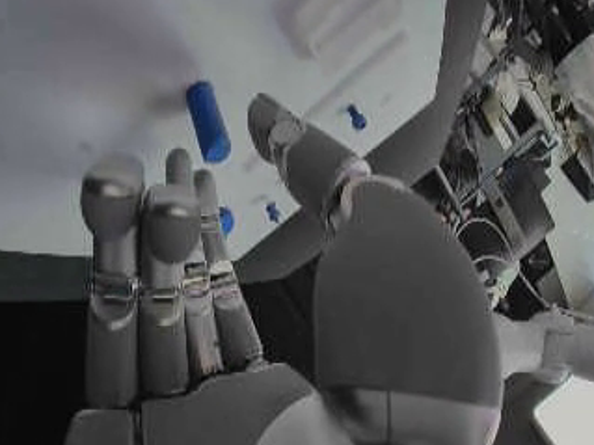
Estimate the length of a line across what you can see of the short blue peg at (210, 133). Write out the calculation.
Real size ≈ 4.3 cm
Endpoints: (195, 82), (220, 162)
Apparent size = √((220 − 195)² + (162 − 82)²) = 84 px
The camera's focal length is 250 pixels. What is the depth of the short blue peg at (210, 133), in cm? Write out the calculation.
Depth = focal length × real size / apparent size = 250 × 4.3 / 84 = 12.8 cm
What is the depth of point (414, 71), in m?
0.221
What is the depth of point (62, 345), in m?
0.258
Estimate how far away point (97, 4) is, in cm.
7.8
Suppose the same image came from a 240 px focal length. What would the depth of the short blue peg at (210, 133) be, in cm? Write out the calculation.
Depth = focal length × real size / apparent size = 240 × 4.3 / 84 = 12.3 cm
